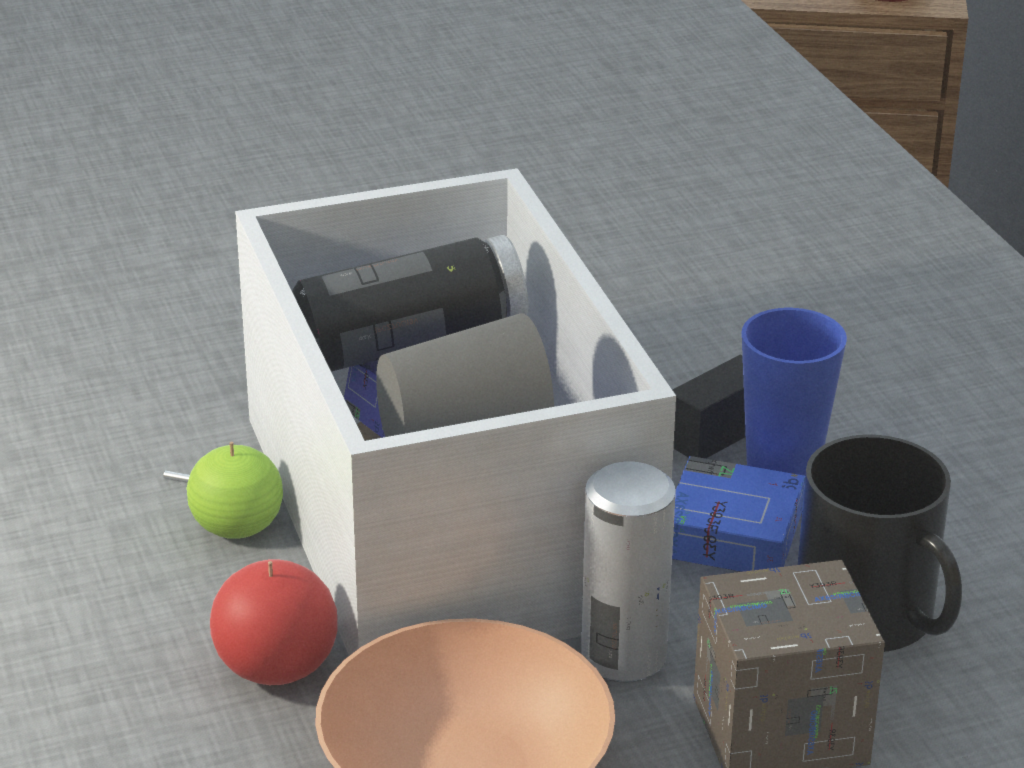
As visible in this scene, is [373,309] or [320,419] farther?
[373,309]

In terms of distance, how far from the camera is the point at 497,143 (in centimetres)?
205.4

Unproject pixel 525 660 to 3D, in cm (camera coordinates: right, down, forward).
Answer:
(0.8, 16.6, 143.2)

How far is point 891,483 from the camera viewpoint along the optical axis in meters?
1.515

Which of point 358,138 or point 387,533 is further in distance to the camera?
point 358,138

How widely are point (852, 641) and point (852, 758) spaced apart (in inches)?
3.40

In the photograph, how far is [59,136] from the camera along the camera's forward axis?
6.760 feet

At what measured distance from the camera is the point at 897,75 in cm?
278.4

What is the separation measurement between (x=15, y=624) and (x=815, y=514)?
50.6 centimetres

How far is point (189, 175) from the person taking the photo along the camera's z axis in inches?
78.84

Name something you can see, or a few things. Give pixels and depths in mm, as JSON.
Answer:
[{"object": "cup", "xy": [789, 385], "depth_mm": 1566}, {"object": "jar", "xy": [411, 299], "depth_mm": 1552}]

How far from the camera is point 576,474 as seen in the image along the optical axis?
1.427 metres

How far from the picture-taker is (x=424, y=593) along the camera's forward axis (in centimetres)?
143.9

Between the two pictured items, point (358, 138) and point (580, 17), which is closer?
point (358, 138)

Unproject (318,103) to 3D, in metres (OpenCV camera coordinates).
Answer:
(-0.172, -0.249, 2.116)

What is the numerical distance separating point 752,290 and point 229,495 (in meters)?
0.502

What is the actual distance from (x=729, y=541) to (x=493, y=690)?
0.204m

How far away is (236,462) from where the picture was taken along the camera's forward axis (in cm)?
155.4
